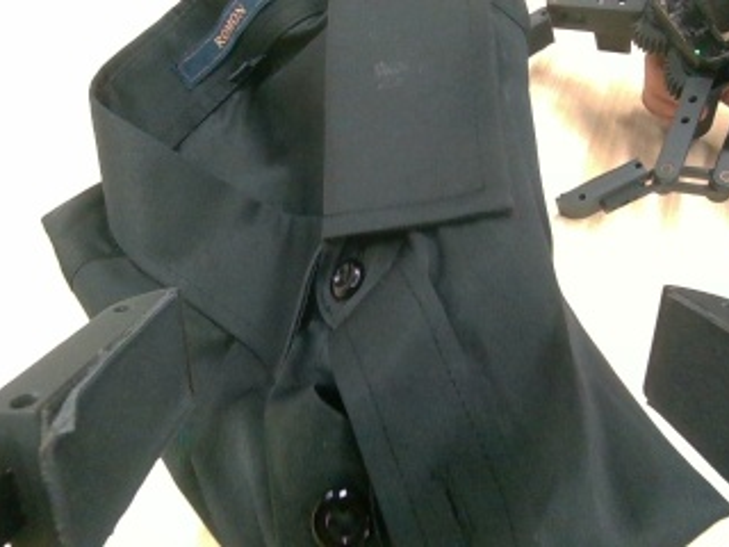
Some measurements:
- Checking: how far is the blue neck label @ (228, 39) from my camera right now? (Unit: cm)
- Maybe 18.5cm.
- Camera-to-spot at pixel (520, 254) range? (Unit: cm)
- Maybe 10.3cm.
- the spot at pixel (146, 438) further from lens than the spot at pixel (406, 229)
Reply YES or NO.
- NO
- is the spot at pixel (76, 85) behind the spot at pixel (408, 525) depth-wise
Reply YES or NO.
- YES
